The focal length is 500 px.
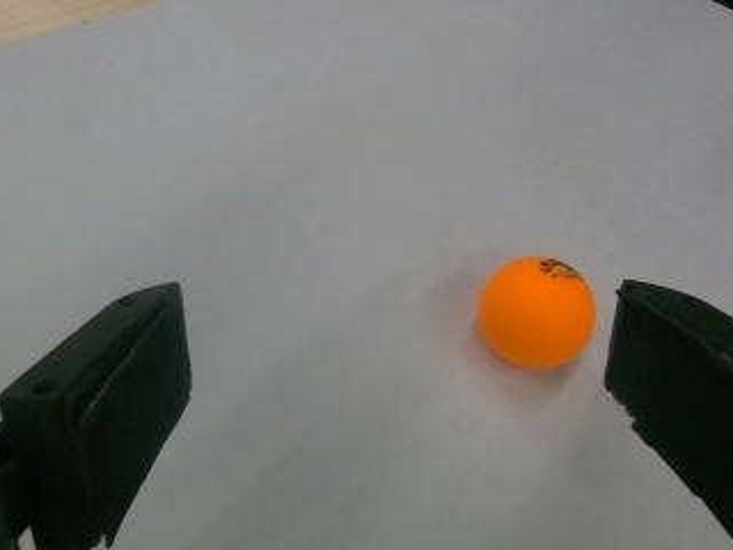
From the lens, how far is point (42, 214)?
0.203 metres

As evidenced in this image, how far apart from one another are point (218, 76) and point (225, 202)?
0.093 meters

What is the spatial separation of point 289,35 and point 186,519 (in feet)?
0.876

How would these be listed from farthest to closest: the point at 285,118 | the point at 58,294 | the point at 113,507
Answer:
the point at 285,118 > the point at 58,294 > the point at 113,507

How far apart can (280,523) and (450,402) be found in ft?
0.231

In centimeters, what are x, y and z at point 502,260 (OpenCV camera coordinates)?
(6.0, -0.7, 22.1)

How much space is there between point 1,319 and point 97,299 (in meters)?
0.033

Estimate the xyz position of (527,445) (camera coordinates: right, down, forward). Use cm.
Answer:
(5.6, 5.9, 17.5)

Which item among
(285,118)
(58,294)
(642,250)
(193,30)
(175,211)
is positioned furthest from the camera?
(193,30)

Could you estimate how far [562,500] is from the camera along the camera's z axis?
16.6 centimetres

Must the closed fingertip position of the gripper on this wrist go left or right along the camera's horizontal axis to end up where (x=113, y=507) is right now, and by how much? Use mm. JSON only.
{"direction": "left", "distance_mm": 40}

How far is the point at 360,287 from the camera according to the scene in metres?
0.203

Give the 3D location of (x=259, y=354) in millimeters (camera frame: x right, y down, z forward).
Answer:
(-39, 29, 181)

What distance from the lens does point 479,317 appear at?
0.182 meters

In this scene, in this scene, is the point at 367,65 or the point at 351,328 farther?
the point at 367,65

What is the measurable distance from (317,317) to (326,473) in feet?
0.190

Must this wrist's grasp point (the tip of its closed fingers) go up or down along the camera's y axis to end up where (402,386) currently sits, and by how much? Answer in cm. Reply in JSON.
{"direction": "down", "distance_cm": 3.3}

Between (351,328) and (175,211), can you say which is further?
(175,211)

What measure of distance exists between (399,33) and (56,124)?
206 mm

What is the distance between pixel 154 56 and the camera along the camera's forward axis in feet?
0.892

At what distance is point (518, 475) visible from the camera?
168 millimetres

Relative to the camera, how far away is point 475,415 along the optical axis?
178mm

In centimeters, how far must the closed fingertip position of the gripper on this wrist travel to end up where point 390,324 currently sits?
8.2

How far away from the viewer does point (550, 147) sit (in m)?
0.269

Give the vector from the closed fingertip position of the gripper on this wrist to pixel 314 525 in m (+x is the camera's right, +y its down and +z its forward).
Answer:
(-0.021, 0.069, 0.037)

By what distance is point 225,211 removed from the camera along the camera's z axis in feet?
0.710

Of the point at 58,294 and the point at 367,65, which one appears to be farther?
the point at 367,65
